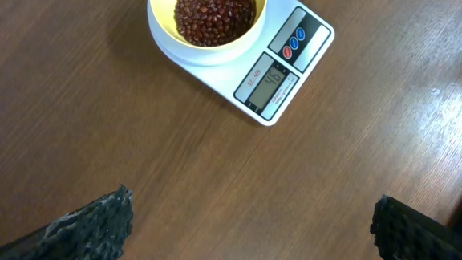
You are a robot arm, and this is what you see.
Q1. Lateral shift needed to align the end effector with the display at column 273, row 79?
A1. right by 2.1 cm

Q2. For this frame, decide whether the end effector is aligned with the bowl at column 189, row 51 to within 5 cm. Reply YES or NO.
A2. NO

Q3. What's the distance to the display at column 273, row 79 from the camera position?
A3. around 32.0 cm

Q4. What advance is still needed to bring the fingertips level with the bowl at column 189, row 51?
A4. around 20.2 cm

